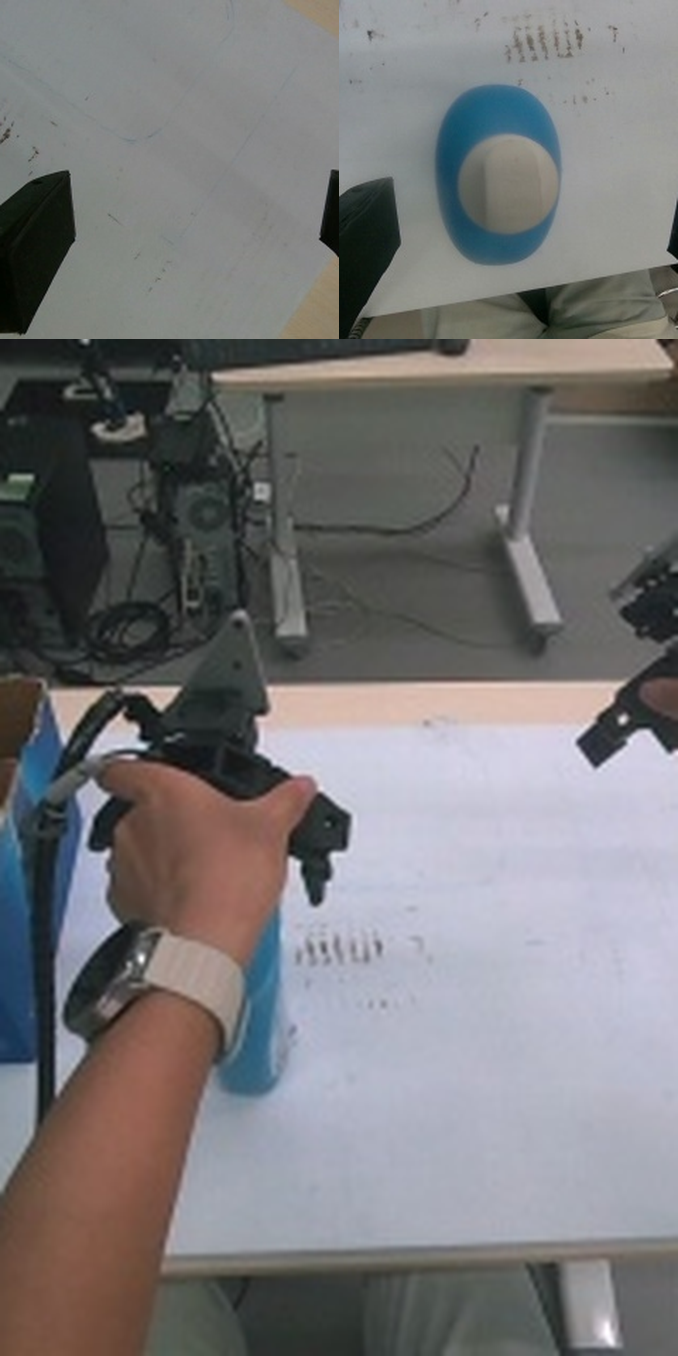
Straight-line distance, the blue bottle at x=499, y=173 to the surface at x=536, y=281: 9.7 inches.
Checking the blue bottle at x=499, y=173 against the surface at x=400, y=305, the farther from the camera turns out to be the surface at x=400, y=305.
The distance from the surface at x=493, y=24 to the surface at x=405, y=177 is 6.1 inches.
The estimated depth of the surface at x=536, y=281 from the camera is 12.3 inches.
The surface at x=400, y=305 lies at a distance from the surface at x=551, y=72 of about 10.4 inches.
The photo places the surface at x=615, y=145 at a depth of 11.8 inches.
